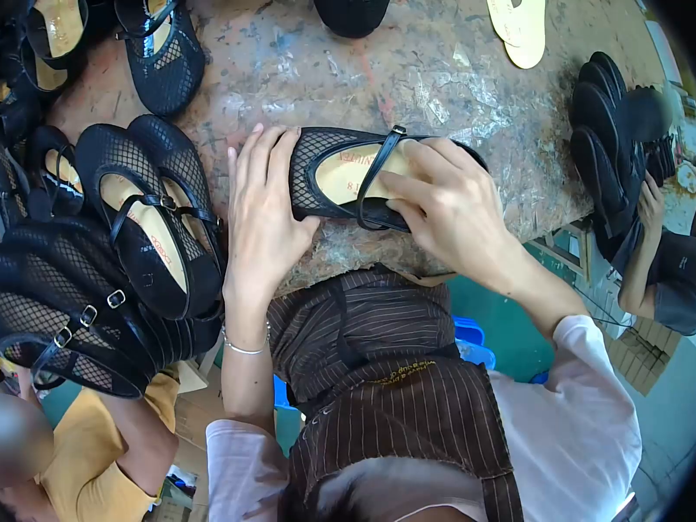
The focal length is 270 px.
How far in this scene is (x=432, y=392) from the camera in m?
0.217

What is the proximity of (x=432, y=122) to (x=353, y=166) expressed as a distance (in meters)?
0.105

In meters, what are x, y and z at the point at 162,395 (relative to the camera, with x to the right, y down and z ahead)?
(-0.430, 0.320, 0.459)

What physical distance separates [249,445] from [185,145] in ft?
1.037

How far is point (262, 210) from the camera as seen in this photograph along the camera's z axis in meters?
0.214

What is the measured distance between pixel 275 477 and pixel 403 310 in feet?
0.915

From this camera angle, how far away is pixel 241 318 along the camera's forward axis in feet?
0.766

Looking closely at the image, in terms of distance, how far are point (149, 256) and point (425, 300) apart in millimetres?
379

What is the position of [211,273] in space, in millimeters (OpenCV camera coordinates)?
(-133, 12, 239)

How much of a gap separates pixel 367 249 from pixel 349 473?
23.6cm

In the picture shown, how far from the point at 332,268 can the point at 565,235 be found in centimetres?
148.5

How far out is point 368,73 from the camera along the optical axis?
22.7cm

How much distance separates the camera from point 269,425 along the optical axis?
31.1 centimetres

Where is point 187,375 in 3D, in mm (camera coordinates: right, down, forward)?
(-443, 323, 602)

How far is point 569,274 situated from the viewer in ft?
4.125

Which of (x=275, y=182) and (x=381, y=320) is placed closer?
(x=275, y=182)

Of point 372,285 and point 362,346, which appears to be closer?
point 362,346

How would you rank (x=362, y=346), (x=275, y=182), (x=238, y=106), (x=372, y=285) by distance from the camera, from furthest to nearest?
(x=372, y=285)
(x=362, y=346)
(x=238, y=106)
(x=275, y=182)

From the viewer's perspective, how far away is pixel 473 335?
3.662ft

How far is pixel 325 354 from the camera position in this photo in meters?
0.364

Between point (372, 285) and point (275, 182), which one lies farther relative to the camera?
point (372, 285)

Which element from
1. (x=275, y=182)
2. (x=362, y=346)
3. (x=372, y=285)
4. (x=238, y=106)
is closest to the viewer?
(x=275, y=182)

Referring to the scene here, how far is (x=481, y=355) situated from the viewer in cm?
102.5
